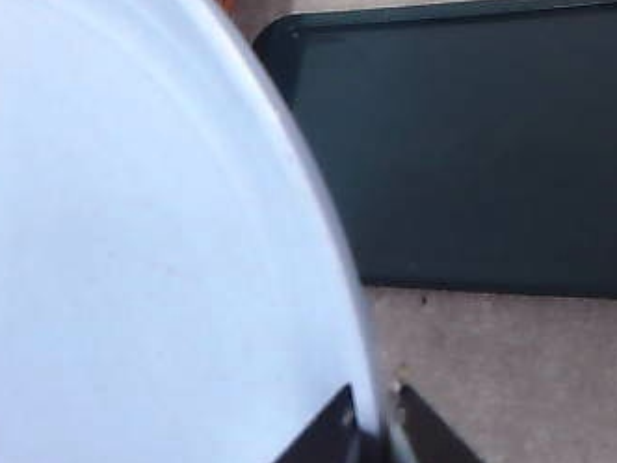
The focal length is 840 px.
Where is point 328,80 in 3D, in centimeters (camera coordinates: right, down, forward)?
(1.1, -8.6, 47.9)

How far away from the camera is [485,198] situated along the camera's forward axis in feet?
1.32

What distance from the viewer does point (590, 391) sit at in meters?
0.35

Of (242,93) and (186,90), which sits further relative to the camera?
(186,90)

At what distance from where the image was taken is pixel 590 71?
1.333 feet

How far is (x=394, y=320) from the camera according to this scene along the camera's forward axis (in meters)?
0.40

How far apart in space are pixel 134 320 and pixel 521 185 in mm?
269

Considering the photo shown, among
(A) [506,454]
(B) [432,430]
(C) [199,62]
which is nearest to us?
(B) [432,430]

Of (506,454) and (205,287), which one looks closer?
(205,287)

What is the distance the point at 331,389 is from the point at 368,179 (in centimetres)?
30.3

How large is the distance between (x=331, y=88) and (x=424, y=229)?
11.3 cm

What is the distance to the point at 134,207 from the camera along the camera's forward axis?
0.530 ft

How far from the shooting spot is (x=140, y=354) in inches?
6.71

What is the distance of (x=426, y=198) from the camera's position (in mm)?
417

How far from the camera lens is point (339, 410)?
11.7 centimetres

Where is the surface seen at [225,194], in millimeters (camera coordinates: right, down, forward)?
(-14, -7, 148)

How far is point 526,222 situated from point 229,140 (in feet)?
0.89
